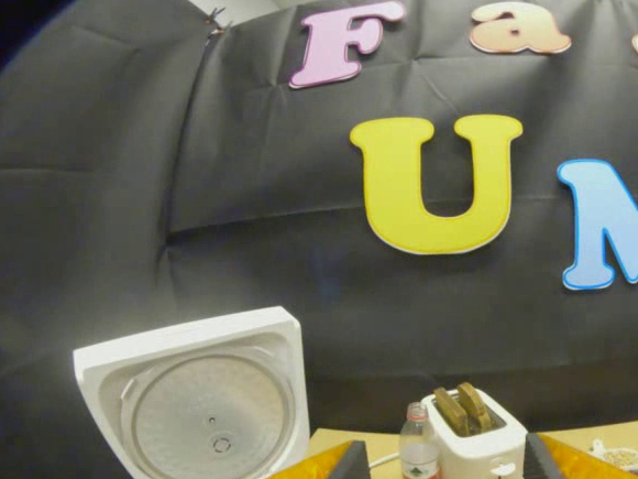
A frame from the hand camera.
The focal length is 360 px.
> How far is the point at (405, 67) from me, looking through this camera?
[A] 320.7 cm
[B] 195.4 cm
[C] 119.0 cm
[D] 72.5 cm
[D]
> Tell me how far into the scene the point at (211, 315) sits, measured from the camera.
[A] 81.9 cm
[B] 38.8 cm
[A]
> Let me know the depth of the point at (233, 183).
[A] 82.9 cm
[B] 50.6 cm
[A]
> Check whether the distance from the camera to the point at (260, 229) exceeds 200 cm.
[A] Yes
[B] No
[B]
